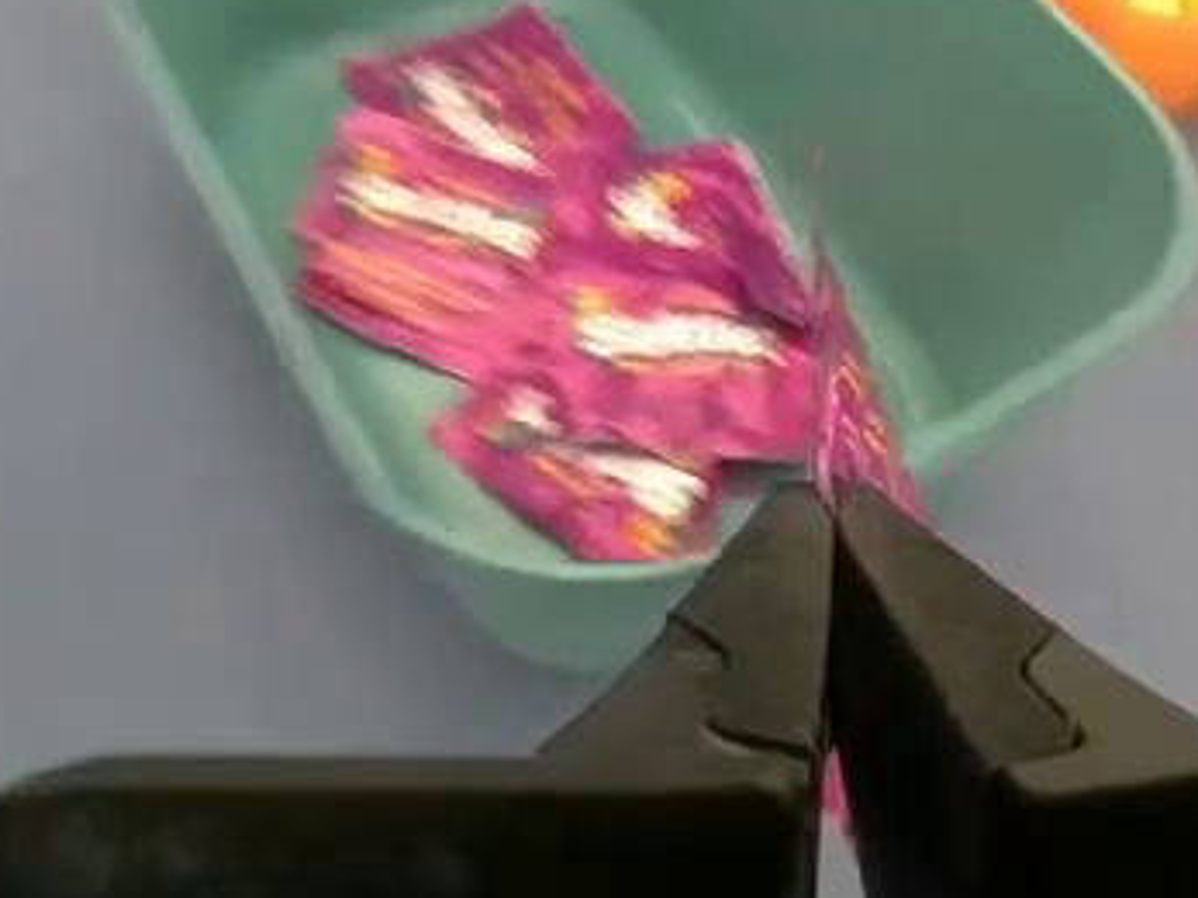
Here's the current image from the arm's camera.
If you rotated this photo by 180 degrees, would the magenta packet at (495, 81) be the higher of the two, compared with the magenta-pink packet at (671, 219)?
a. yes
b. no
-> b.
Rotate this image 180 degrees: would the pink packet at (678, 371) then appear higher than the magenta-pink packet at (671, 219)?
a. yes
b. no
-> a.
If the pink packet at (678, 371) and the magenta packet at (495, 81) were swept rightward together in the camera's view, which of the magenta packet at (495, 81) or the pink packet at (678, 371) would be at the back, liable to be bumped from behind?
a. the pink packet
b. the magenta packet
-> b.
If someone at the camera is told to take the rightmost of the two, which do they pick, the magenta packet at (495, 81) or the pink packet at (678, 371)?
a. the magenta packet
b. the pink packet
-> b.
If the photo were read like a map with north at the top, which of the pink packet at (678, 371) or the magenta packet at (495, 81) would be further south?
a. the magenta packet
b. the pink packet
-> b.
